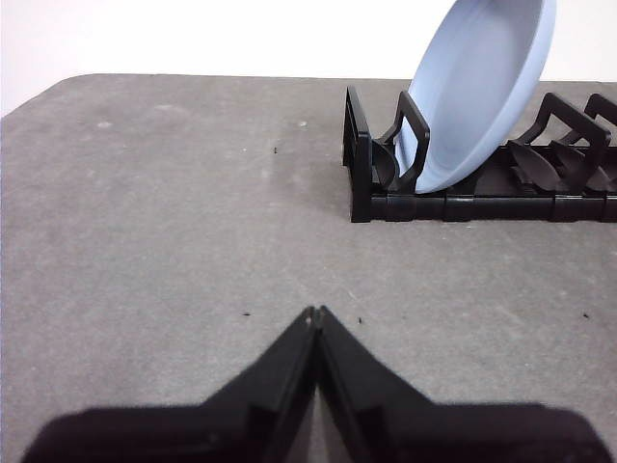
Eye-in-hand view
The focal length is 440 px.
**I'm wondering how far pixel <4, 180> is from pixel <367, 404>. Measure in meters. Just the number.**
0.463

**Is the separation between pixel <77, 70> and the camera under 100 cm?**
yes

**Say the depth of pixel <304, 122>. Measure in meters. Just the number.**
0.550

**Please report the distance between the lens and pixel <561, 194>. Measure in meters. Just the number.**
0.372

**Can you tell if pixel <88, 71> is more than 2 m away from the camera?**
no

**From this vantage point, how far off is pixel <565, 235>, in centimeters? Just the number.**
35.9

